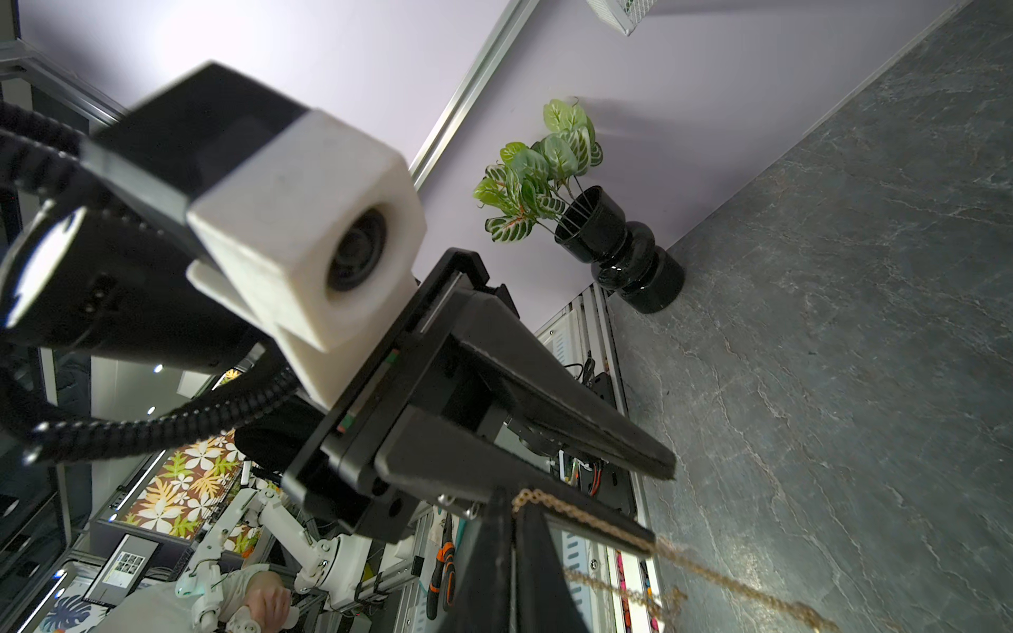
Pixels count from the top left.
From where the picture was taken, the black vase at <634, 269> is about 0.488 m away.
